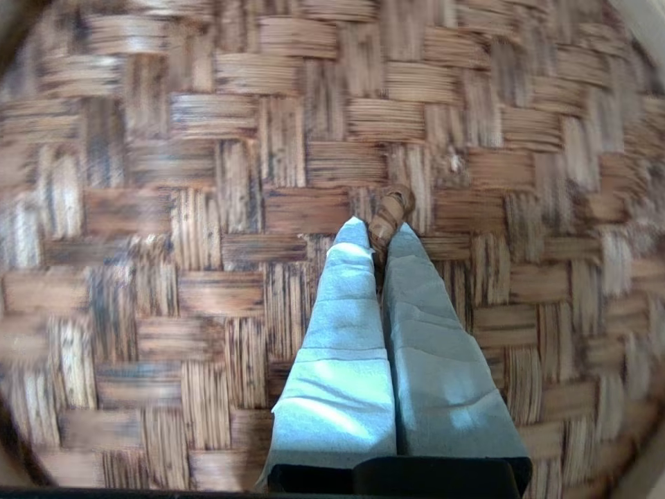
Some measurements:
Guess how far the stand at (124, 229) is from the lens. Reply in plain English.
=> I don't see the stand anywhere in the frame.
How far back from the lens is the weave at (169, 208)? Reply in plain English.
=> Depth: 5.5 inches.
